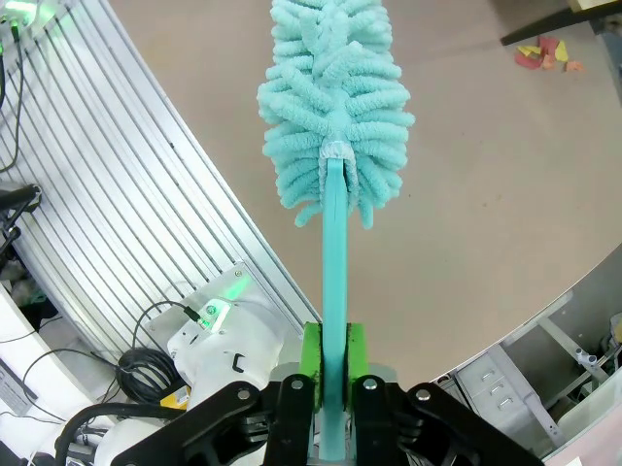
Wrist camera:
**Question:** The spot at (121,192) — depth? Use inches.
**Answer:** The depth is 21.4in.

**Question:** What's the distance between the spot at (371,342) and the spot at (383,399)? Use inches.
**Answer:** ~15.1in

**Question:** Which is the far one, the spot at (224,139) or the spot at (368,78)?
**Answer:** The spot at (224,139) is further away.

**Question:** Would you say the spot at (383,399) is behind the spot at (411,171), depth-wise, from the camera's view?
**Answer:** no

